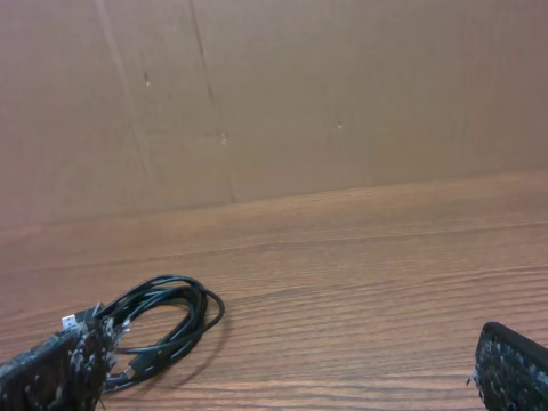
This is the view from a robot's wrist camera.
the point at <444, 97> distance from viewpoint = 22 in
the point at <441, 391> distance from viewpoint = 11 in
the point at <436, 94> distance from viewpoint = 22 in
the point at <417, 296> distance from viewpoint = 14 in
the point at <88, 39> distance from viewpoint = 23 in
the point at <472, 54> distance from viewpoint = 20 in
